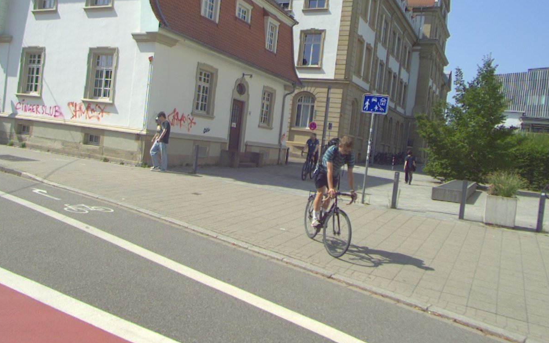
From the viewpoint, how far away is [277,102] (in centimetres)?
2326

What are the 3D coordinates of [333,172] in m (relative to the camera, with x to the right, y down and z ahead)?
(0.89, 0.01, 7.12)

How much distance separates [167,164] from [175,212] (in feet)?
18.8

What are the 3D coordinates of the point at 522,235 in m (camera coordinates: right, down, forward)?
(5.04, 1.25, 9.80)

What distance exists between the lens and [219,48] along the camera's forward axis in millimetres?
17005

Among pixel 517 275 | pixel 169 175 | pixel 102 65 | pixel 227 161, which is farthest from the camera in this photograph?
pixel 227 161

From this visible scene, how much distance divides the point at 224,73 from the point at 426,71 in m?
43.7

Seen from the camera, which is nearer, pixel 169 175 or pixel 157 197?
pixel 157 197

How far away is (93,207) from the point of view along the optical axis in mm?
8185

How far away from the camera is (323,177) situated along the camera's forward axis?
726 centimetres

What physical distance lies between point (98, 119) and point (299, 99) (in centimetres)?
2204

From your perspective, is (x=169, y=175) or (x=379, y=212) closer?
(x=379, y=212)

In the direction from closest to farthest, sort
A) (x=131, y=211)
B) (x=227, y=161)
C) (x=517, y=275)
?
(x=517, y=275) → (x=131, y=211) → (x=227, y=161)

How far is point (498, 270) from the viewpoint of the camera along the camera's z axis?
7005mm

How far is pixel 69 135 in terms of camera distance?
1606cm

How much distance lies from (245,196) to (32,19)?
12.4 m

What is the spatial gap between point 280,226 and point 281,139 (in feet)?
52.2

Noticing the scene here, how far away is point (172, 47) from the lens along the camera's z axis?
1531cm

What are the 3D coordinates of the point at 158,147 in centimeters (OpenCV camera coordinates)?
(-365, -72, 1391)

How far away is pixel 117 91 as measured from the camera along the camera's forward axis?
1517 centimetres

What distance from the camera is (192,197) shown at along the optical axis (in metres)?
10.4

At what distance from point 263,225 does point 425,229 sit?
3389 millimetres

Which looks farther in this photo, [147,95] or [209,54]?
[209,54]
